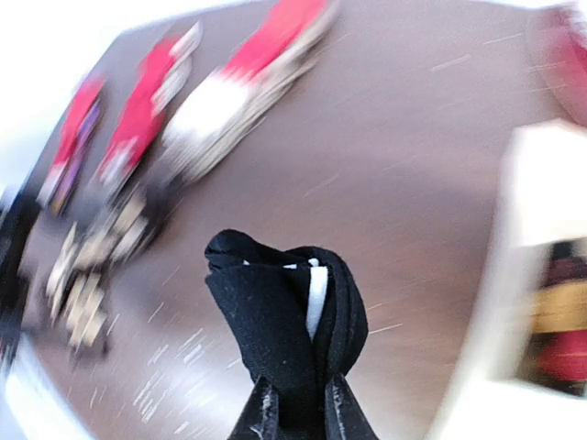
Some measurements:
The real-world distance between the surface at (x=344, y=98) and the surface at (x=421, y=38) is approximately 0.126 metres.
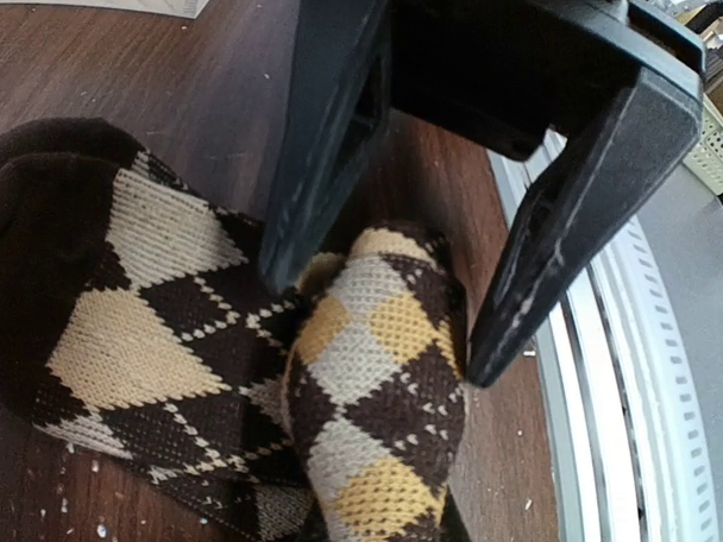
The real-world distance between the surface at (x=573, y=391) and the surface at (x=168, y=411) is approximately 0.147 metres.
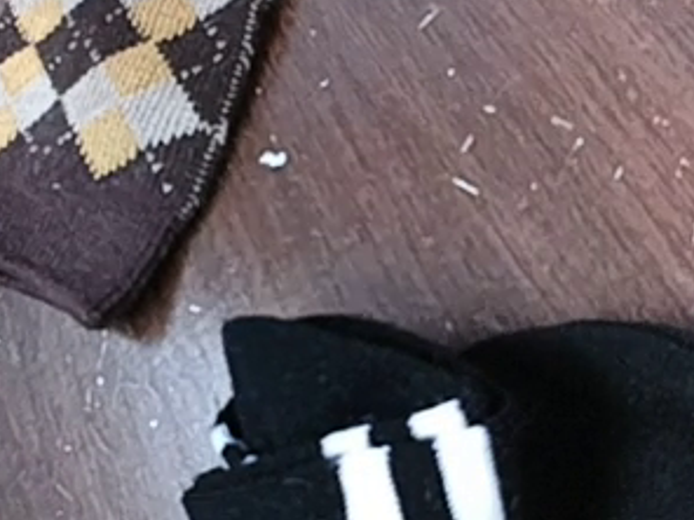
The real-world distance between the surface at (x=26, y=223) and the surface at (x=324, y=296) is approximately 0.064 metres.
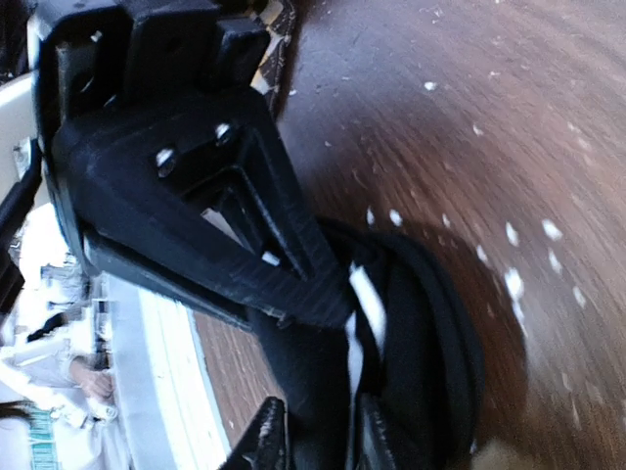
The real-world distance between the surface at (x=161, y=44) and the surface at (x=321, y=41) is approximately 0.082 metres.
